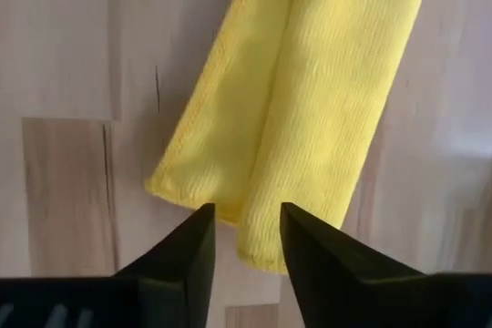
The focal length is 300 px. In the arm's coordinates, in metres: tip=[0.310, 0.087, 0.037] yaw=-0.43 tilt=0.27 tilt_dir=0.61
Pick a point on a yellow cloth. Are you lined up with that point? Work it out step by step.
Yellow cloth: at (269, 145)
Where the gripper would land: (238, 201)
Gap right in the image ≈ 0.014 m
Gap up in the image ≈ 0.025 m
Image right, in the arm's axes = (cos(yaw), sin(yaw)) = (cos(-0.43), sin(-0.43)) = (0.909, -0.417)
Image up, in the arm's axes = (-sin(yaw), cos(yaw)) = (0.417, 0.909)
Move = gap right * image right + gap up * image up = 0.014 * (0.909, -0.417) + 0.025 * (0.417, 0.909) = (0.023, 0.017) m
New position = tip + move = (0.310, 0.087) + (0.023, 0.017) = (0.333, 0.104) m
Distance to move = sqrt(0.023^2 + 0.017^2) = 0.029 m
Lined up (within 0.02 m)? 0.029 >= 0.02, so no
